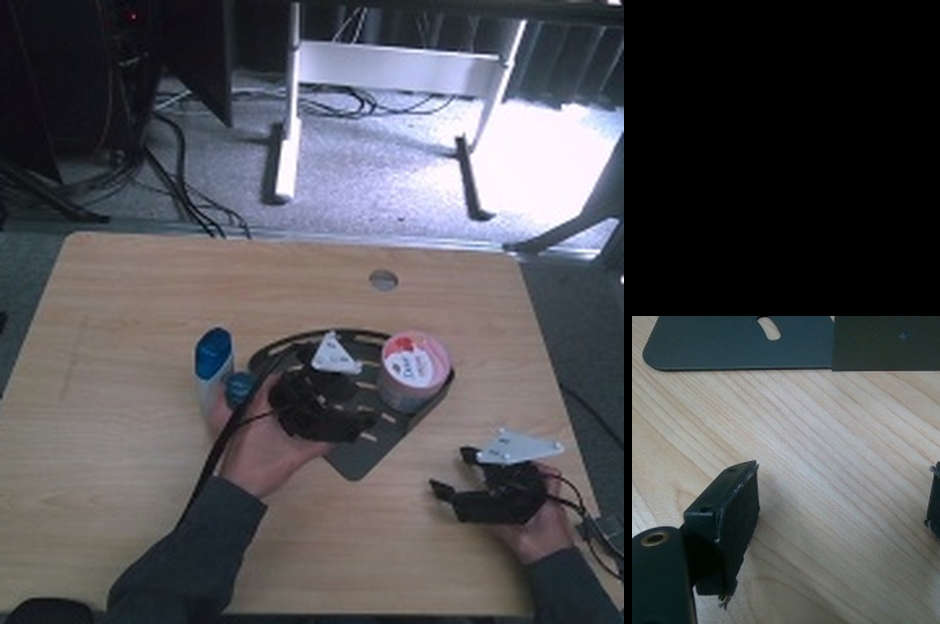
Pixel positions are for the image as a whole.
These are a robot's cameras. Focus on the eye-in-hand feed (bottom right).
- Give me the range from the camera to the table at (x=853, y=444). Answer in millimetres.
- 120 mm.
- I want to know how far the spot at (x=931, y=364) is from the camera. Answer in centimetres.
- That's 13.4 cm.
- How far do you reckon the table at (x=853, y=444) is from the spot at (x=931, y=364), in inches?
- I get 2.5 in.
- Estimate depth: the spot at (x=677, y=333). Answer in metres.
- It's about 0.166 m away.
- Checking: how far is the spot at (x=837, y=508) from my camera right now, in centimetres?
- Estimated at 10.7 cm.
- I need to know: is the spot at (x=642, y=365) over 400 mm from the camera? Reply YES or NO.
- NO
